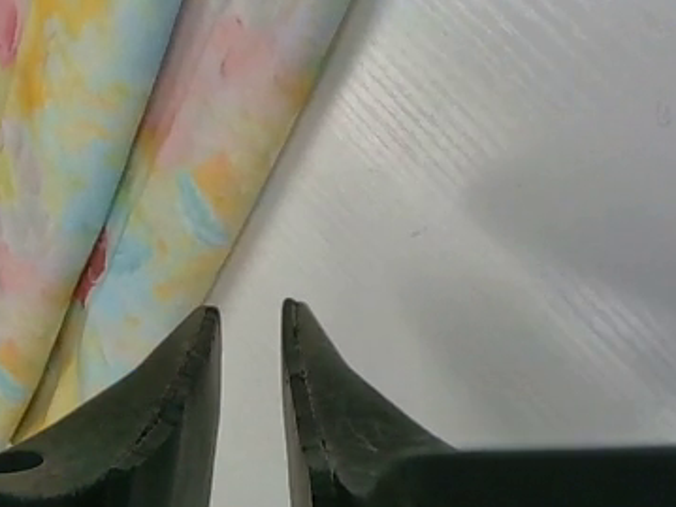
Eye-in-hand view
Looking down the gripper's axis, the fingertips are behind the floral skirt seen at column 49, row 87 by 107 mm.
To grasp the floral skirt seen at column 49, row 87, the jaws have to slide left.
